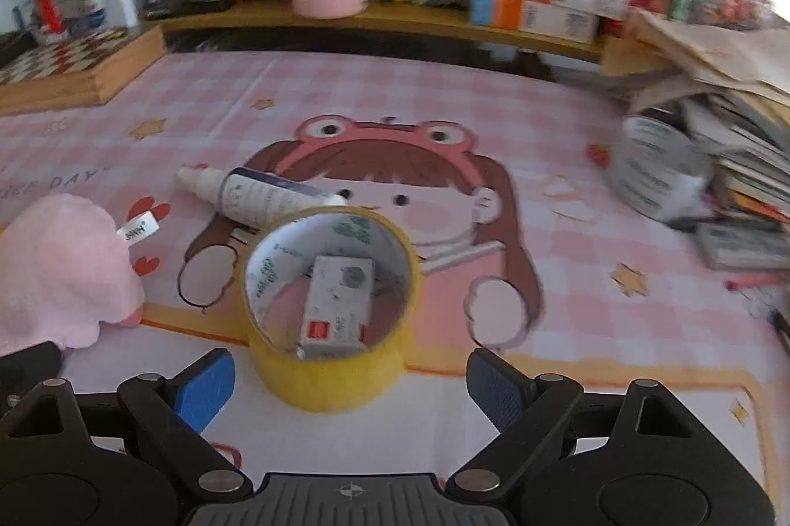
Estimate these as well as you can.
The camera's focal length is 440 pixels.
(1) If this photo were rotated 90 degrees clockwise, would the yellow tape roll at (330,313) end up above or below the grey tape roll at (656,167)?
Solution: Above.
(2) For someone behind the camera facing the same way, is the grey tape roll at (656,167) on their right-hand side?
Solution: Yes.
